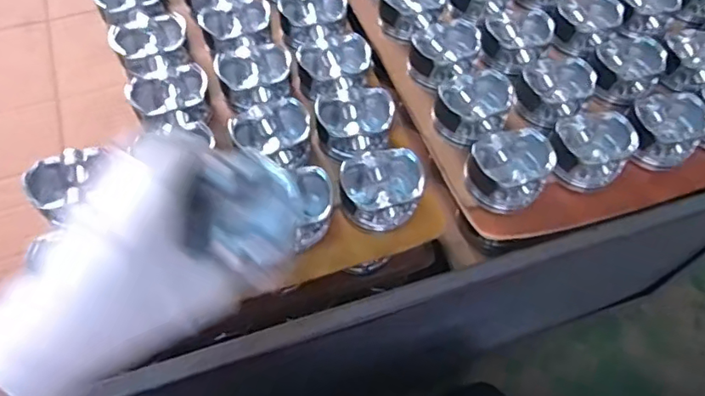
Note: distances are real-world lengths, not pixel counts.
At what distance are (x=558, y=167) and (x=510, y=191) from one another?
8.6cm

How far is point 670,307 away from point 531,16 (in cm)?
94.3

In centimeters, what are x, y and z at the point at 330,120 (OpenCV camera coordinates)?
(-2.4, -8.5, 59.4)

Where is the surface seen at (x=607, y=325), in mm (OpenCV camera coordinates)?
(551, 276, 1166)

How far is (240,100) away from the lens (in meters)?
0.605

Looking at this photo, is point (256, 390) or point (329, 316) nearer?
point (329, 316)

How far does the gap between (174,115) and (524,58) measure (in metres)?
0.403

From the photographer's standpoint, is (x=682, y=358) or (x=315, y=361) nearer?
(x=315, y=361)

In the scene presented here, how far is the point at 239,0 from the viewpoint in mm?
655

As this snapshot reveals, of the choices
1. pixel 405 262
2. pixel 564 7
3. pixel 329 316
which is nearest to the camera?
pixel 329 316

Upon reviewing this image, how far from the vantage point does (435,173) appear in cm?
61.6

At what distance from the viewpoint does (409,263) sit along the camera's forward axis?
23.67 inches

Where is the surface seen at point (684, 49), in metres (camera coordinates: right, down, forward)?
(0.397, -0.177, 0.647)

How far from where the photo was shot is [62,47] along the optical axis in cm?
66.3

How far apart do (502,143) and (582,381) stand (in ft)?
2.511

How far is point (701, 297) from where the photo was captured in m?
1.282

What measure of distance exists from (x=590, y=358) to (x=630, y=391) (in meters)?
0.133

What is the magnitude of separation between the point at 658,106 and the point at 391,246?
13.05 inches

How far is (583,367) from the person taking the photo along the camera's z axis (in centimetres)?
111.3

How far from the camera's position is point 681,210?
1.814ft

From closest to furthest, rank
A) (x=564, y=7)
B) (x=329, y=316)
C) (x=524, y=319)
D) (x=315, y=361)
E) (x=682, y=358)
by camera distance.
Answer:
(x=329, y=316)
(x=564, y=7)
(x=524, y=319)
(x=315, y=361)
(x=682, y=358)

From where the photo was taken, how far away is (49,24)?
0.688 m
